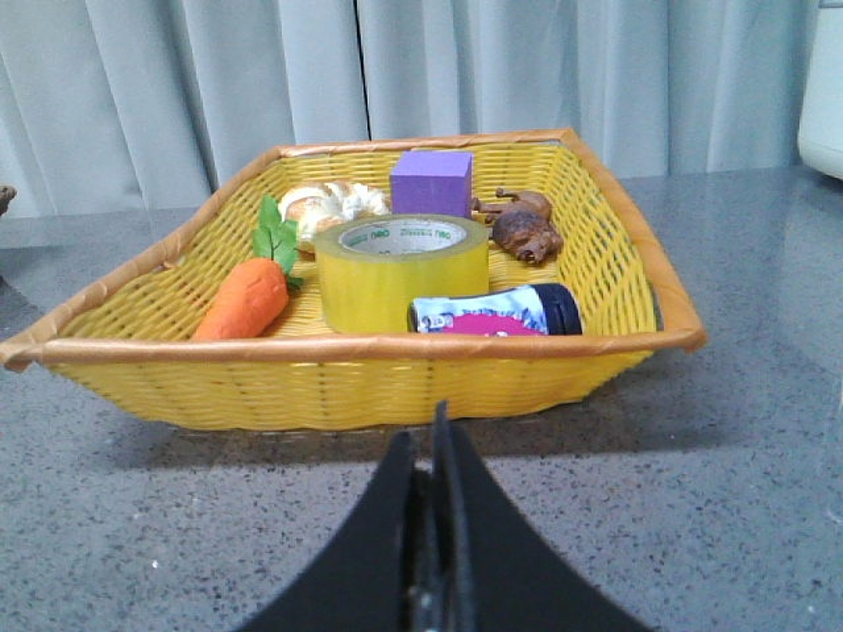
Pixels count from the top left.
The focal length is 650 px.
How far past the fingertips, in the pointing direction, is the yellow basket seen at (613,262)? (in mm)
246 mm
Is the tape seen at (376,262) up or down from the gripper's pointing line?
Down
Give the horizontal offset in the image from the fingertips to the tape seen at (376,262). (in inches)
Left by 1.1 in
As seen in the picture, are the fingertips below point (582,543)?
No
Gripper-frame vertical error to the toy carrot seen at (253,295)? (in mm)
Down by 65 mm
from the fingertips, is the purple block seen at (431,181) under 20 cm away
No
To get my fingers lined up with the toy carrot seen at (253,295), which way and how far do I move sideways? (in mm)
Left by 105 mm
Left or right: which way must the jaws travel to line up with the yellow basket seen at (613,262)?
Right
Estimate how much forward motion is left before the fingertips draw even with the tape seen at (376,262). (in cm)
25.2 cm
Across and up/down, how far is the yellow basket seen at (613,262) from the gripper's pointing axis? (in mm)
Right by 103 mm; down by 35 mm
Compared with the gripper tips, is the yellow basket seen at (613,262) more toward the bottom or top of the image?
Top
